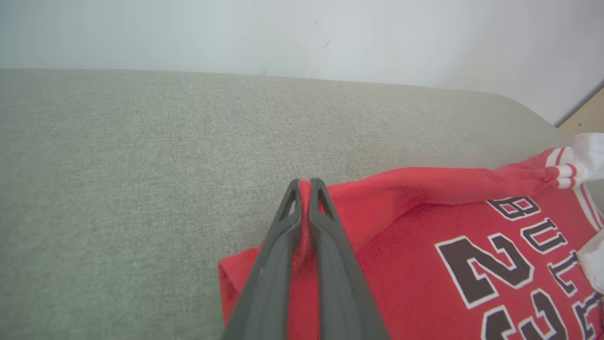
- Work out how far the surface at x=281, y=45 is from the camera's viewpoint. (in cm)
- About 42.3 cm
- Which object, the surface at x=105, y=256 or the surface at x=546, y=284, has more distance to the camera?
- The surface at x=546, y=284
- How far back from the lens is the surface at x=82, y=297 in cm?
- About 10.4 cm
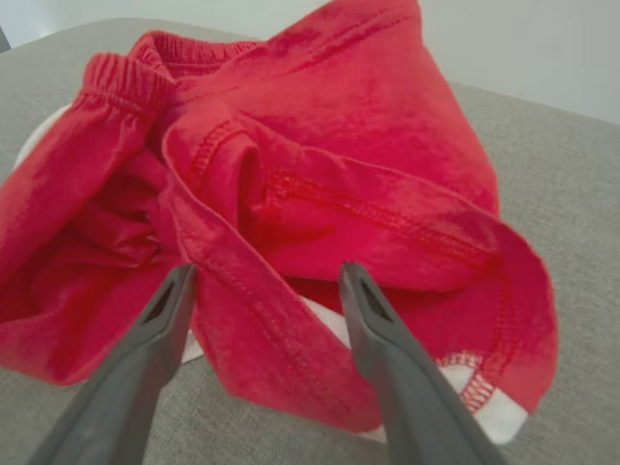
- Work out how far the surface at x=182, y=396 is from the camera's viewpoint. (in cm)
- About 12.2 cm
- How far back from the lens is the surface at x=546, y=136 in cm?
- About 24.7 cm
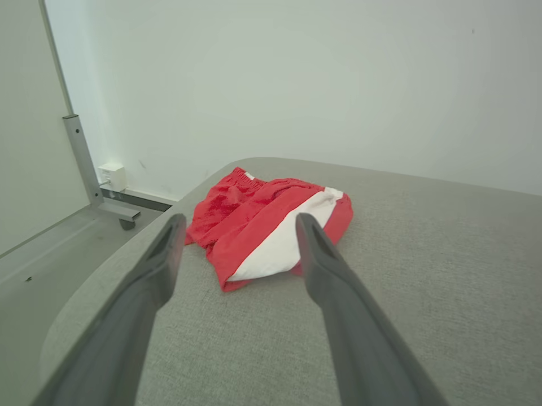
- Work out how far the surface at x=495, y=182 is from the camera's viewpoint. (in cm)
- About 63.8 cm
- How far back from the lens is the surface at x=510, y=391 in cm?
- About 19.4 cm
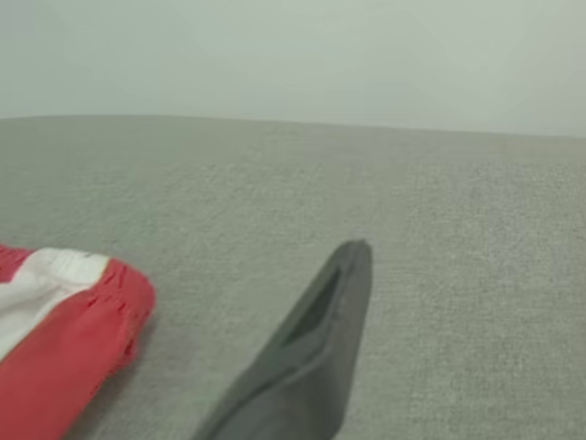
- Work out how far the surface at x=568, y=102 is from the camera's viewpoint. (in cm)
- About 54.5 cm
- How far back from the lens is the surface at x=437, y=111 in cm?
- About 57.9 cm
